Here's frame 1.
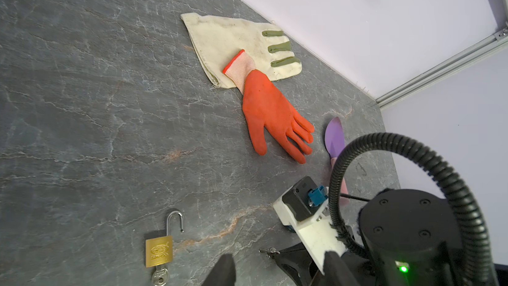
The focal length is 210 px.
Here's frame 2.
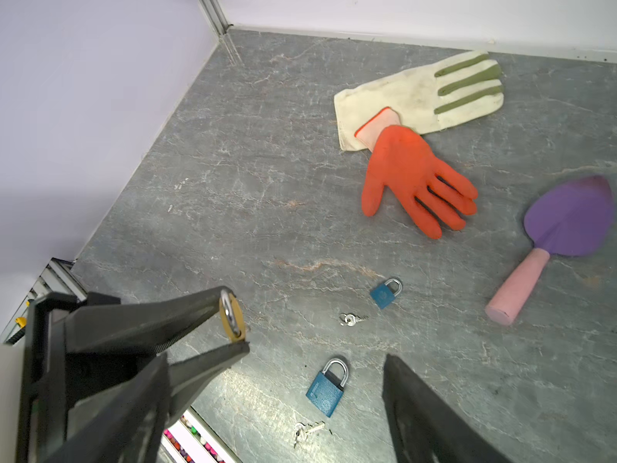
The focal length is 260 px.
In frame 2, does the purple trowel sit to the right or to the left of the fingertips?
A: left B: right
B
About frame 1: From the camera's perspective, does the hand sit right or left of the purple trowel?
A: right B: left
B
